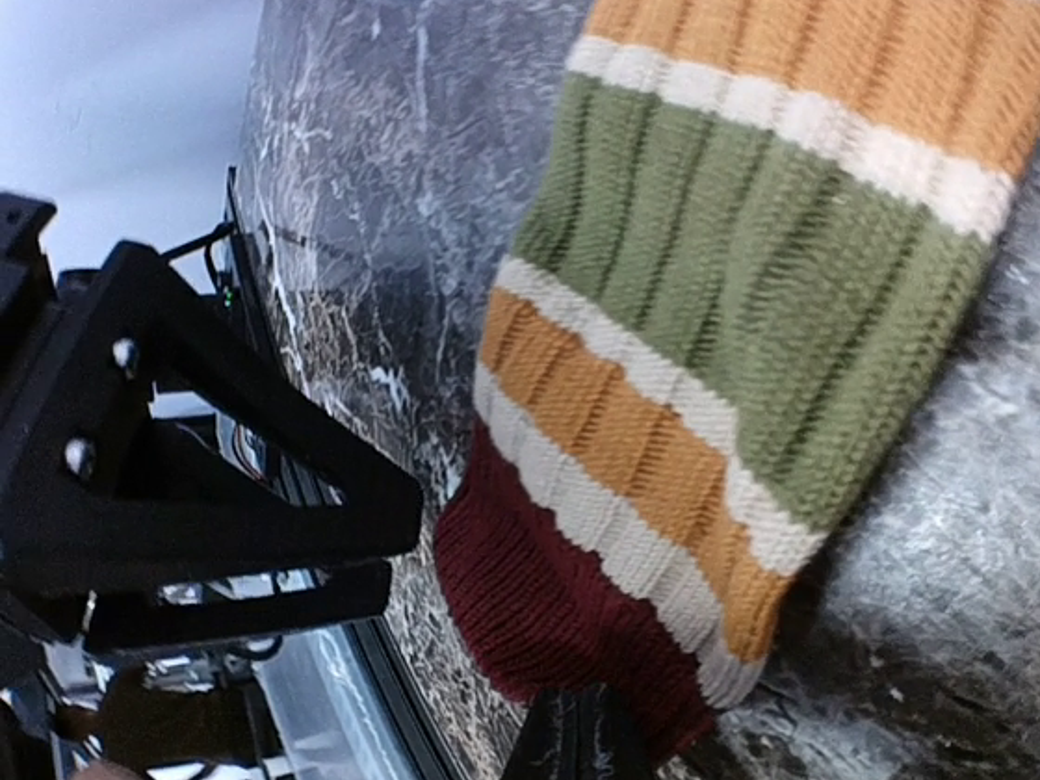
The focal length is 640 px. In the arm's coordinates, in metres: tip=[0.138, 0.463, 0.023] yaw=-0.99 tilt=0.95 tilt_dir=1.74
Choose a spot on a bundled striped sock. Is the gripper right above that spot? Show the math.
Bundled striped sock: at (799, 129)
Spot straight below the gripper: (635, 689)
Gap right in the image ≈ 0.032 m
Gap up in the image ≈ 0.083 m
Image right, in the arm's axes = (cos(yaw), sin(yaw)) = (cos(-0.99), sin(-0.99)) = (0.549, -0.836)
Image up, in the arm's axes = (-sin(yaw), cos(yaw)) = (0.836, 0.549)
Move = gap right × image right + gap up × image up = 0.032 × (0.549, -0.836) + 0.083 × (0.836, 0.549) = (0.087, 0.019) m
Goal = tip + move = (0.138, 0.463) + (0.087, 0.019) = (0.225, 0.482) m
Distance to move = √(0.087² + 0.019²) = 0.089 m
Lined up (within 0.02 m)? 0.089 ≥ 0.02, so no
